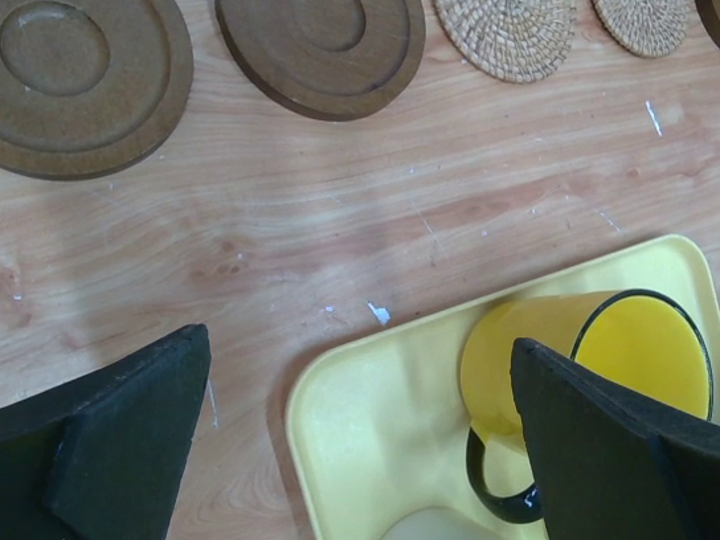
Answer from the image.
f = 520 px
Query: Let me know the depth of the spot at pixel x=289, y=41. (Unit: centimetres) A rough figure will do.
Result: Around 25 cm.
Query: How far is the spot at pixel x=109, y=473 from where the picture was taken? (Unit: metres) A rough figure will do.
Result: Around 0.09 m.
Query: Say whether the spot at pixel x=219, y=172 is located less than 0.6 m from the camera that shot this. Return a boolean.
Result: True
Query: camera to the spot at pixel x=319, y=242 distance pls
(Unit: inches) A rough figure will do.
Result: Around 10 in.
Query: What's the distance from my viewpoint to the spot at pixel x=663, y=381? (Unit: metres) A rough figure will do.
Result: Around 0.25 m.
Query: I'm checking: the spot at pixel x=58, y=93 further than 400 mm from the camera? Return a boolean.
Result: False
